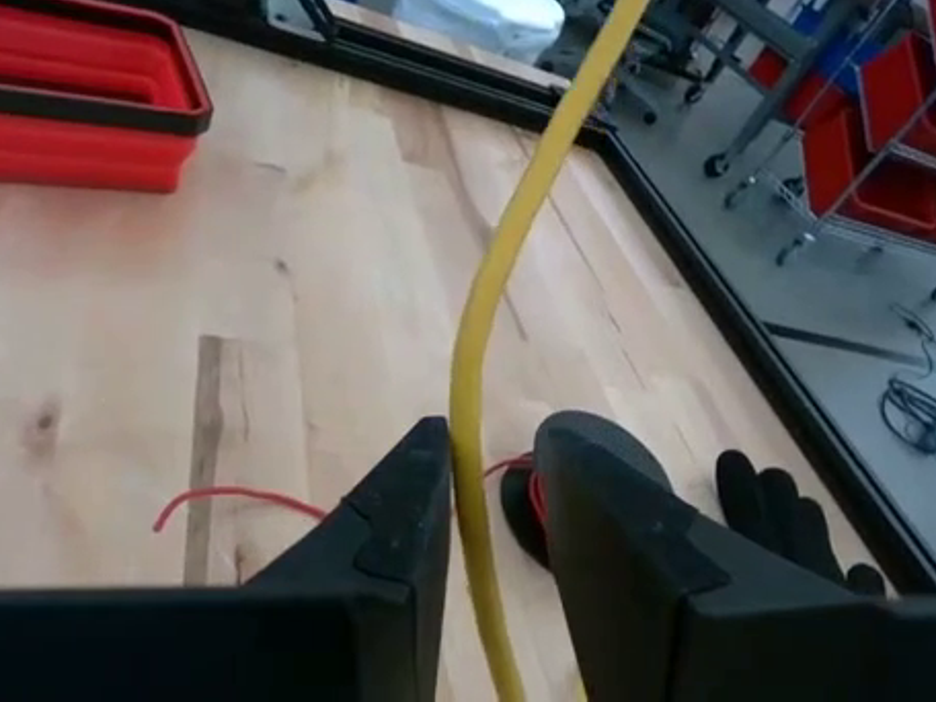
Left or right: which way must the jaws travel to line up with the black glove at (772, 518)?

right

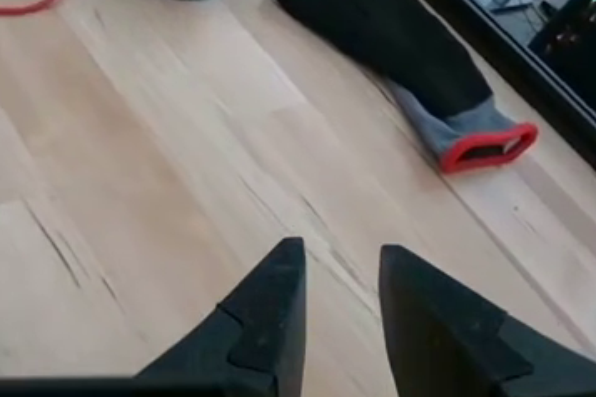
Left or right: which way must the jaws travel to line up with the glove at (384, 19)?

right

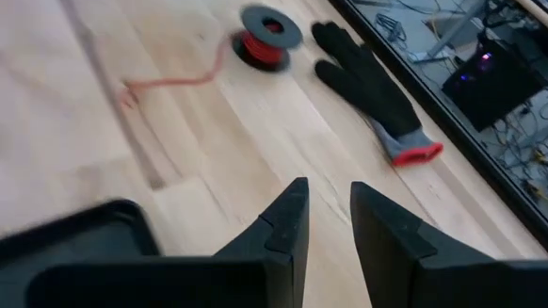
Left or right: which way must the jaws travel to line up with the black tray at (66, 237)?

left

